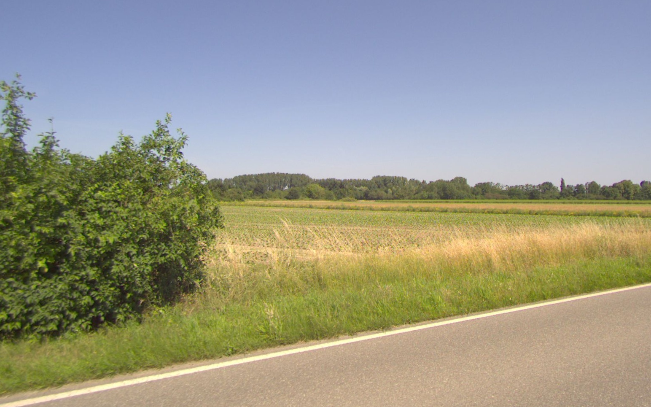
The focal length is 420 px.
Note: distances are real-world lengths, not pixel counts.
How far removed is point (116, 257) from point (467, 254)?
656 cm

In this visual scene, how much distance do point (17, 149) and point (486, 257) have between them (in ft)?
26.7

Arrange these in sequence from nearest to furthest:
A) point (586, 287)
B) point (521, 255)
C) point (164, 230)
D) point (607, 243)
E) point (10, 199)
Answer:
point (10, 199)
point (164, 230)
point (586, 287)
point (521, 255)
point (607, 243)

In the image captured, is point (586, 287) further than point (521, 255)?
No

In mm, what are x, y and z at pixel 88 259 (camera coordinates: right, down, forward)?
(-2882, 654, 5147)

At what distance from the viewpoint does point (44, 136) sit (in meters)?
4.74

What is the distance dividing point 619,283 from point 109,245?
8678mm

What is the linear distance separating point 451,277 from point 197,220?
182 inches

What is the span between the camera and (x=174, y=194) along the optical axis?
6266 millimetres

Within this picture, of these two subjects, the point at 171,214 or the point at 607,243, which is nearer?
the point at 171,214

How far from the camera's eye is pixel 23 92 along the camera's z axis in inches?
181

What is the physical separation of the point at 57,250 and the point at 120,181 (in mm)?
1145

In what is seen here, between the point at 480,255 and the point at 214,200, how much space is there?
5759 mm

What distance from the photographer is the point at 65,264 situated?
4836 millimetres

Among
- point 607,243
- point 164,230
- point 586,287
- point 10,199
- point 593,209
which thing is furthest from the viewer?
point 593,209

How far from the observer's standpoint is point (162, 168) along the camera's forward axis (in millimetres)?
6824

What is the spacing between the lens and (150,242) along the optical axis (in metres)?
5.42

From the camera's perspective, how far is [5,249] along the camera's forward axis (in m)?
4.56

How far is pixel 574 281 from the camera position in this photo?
732 cm

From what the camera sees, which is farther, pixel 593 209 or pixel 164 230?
pixel 593 209

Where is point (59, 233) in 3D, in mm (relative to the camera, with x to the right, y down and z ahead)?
(-2971, 320, 4734)

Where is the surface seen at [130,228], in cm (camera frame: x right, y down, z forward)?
(-248, 30, 535)

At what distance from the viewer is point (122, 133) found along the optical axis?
5.95 m
